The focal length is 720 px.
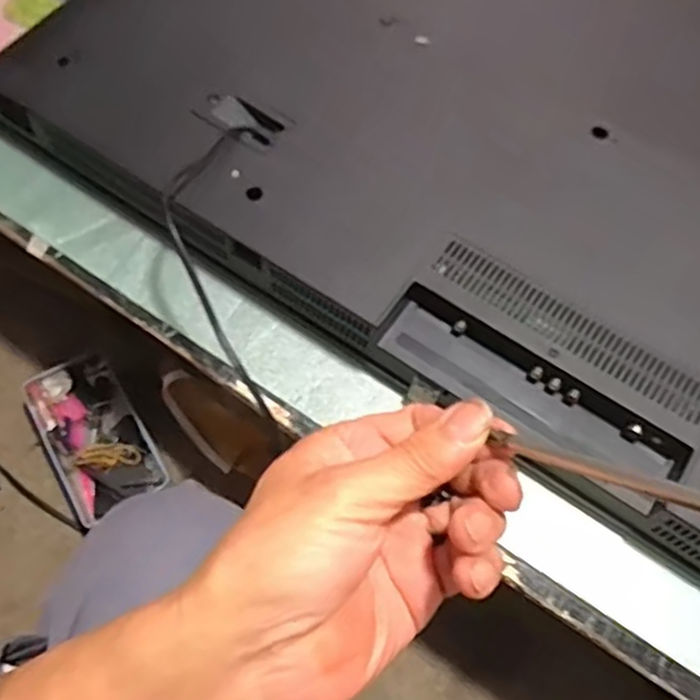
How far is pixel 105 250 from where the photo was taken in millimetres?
573

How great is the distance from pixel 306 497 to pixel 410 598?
62 mm

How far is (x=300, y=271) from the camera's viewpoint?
492 mm

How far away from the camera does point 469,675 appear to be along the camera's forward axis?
2.513ft

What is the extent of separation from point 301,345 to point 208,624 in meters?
0.321

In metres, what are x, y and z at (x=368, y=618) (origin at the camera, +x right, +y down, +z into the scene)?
(0.007, 0.097, 0.260)

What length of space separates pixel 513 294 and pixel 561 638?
44.7 centimetres

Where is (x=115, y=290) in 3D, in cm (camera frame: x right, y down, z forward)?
(-18.5, -4.7, 56.7)

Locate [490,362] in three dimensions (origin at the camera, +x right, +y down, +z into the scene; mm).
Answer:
(98, 9, 497)

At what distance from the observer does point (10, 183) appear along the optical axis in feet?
1.988

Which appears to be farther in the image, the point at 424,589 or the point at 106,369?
the point at 106,369

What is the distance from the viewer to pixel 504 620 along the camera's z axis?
0.774m

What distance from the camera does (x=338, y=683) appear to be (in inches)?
9.79

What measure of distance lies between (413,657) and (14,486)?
45.6 centimetres

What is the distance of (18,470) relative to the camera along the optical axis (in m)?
0.787

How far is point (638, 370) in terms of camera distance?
1.543 feet

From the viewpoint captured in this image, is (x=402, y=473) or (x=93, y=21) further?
(x=93, y=21)

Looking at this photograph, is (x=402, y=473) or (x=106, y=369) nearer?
(x=402, y=473)

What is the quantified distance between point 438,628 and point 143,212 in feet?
1.725

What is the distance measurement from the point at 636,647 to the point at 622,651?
0.036 feet

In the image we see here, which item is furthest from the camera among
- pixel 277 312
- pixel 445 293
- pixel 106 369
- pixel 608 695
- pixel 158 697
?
pixel 106 369

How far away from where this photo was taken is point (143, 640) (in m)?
0.243

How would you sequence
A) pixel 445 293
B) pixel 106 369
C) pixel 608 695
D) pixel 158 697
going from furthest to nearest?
pixel 106 369
pixel 608 695
pixel 445 293
pixel 158 697
